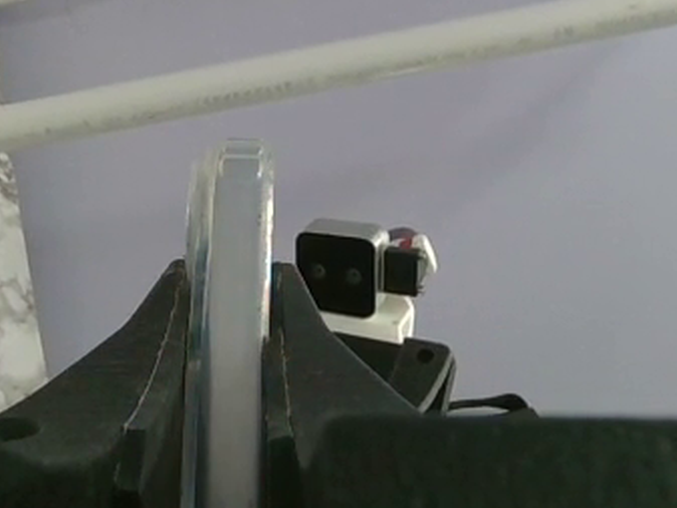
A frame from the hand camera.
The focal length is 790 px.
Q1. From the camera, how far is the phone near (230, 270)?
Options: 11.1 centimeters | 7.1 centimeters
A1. 11.1 centimeters

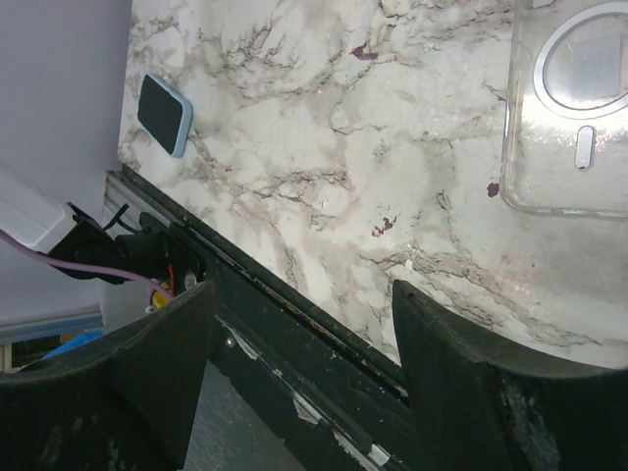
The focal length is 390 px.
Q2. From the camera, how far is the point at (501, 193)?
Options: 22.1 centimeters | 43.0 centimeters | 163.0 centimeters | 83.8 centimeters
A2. 22.1 centimeters

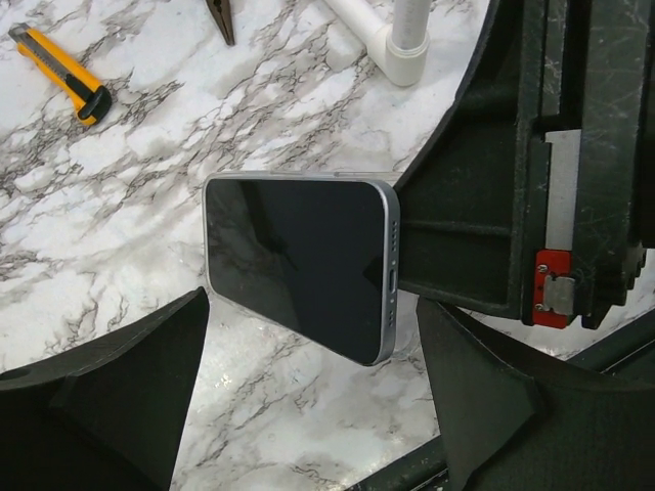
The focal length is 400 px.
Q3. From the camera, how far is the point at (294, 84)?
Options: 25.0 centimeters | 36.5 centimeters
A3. 36.5 centimeters

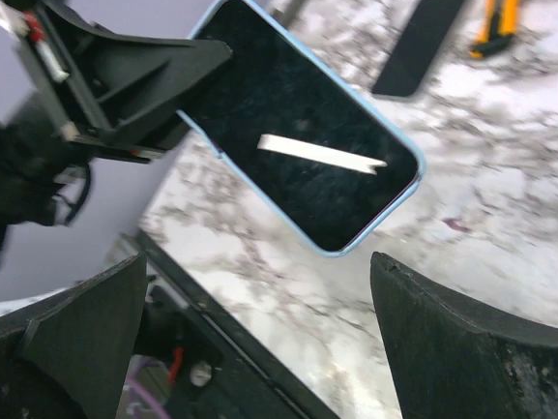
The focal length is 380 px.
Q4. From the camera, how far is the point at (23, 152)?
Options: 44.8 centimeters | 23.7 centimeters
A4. 23.7 centimeters

